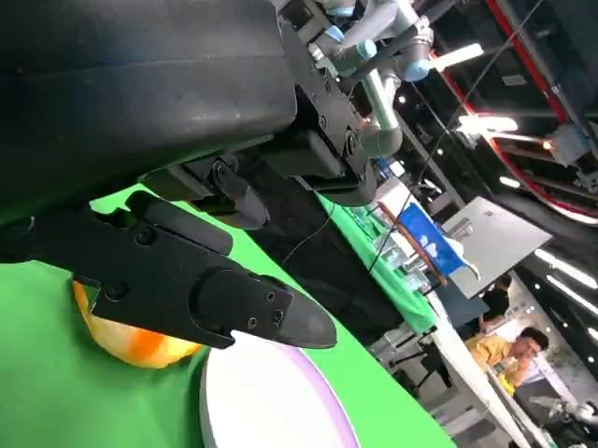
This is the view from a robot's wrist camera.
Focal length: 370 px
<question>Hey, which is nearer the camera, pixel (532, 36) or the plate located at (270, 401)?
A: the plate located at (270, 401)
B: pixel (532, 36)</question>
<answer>A</answer>
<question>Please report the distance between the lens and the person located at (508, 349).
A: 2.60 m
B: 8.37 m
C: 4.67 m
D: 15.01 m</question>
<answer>A</answer>
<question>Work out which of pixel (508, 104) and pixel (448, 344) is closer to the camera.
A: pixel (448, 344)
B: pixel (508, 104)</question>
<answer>A</answer>
